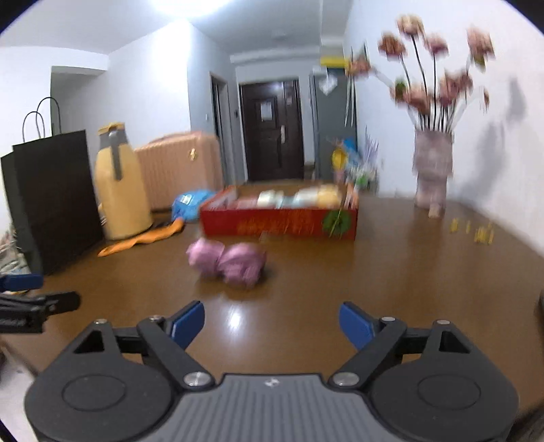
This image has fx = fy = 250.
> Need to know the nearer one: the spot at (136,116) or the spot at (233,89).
spot at (136,116)
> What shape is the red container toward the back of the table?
Rectangular
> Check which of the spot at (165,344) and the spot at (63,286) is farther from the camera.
spot at (63,286)
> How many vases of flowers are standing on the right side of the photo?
One
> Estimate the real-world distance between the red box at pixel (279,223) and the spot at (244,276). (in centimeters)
17
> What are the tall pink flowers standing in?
A vase
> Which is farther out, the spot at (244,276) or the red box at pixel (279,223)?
red box at pixel (279,223)
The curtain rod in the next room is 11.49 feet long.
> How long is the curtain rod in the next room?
11.49 feet
